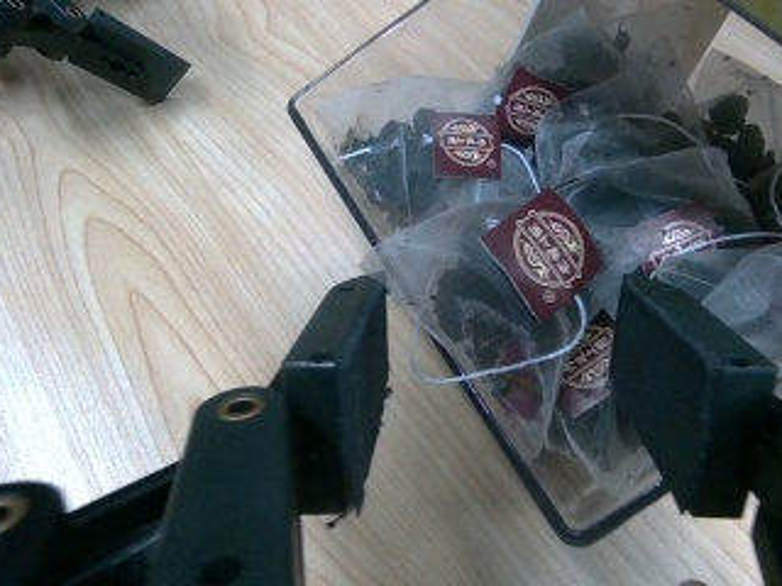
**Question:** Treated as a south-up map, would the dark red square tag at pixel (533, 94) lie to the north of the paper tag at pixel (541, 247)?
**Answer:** no

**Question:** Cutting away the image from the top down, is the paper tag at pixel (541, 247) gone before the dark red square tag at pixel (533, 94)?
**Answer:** no

